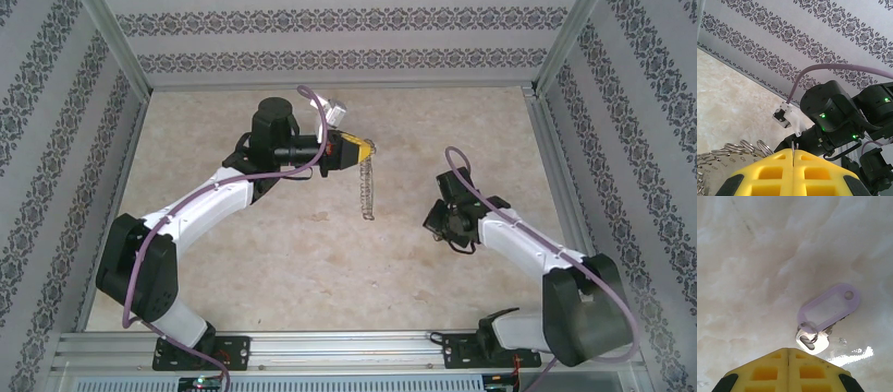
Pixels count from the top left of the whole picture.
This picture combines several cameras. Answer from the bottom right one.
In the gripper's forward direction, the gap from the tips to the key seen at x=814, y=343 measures 1.2 inches.
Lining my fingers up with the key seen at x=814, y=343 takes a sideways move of 0.8 inches right.
